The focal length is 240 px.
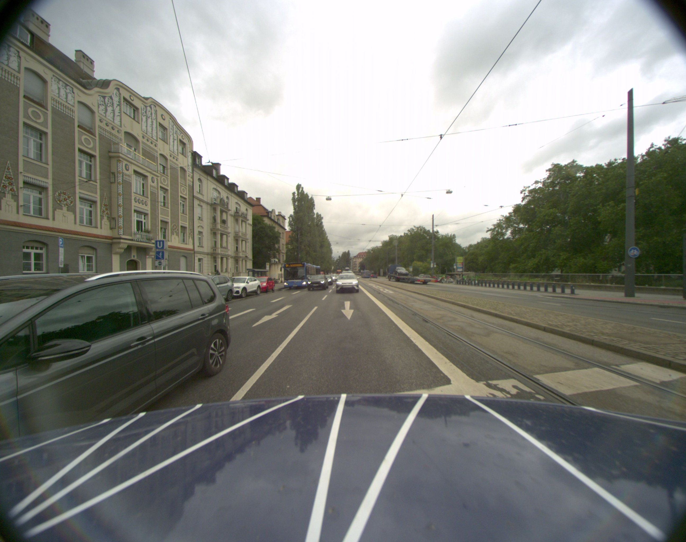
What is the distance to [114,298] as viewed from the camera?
242 cm

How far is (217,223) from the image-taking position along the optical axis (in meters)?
36.5

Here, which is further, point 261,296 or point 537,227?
point 537,227

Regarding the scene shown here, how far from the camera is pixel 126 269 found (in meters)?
22.5

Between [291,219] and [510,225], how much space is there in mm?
55716

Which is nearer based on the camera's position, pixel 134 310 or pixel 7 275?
pixel 134 310

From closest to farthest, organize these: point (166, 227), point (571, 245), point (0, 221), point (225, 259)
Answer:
point (0, 221) < point (166, 227) < point (225, 259) < point (571, 245)

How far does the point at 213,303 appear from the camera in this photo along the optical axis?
13.0 feet

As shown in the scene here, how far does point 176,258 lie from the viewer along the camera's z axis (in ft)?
95.2

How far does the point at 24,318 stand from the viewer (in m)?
2.13

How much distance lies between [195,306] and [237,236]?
44692 millimetres

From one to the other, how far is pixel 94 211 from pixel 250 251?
31784mm

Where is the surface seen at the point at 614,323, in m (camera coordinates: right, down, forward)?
(7.87, 1.43, 7.02)

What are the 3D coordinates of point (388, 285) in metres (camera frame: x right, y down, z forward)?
(4.67, 1.30, 25.34)

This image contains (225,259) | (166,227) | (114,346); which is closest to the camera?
(114,346)

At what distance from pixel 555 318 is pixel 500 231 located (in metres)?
64.1

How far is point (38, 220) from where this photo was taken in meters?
15.9

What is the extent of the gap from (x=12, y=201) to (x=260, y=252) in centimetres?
4038

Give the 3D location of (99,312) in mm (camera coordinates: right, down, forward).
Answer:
(-3557, 569, 3505)

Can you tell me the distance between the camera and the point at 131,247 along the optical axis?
75.2 ft

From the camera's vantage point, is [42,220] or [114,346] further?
[42,220]

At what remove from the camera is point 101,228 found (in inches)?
790

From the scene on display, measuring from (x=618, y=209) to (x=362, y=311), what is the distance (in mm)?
46872
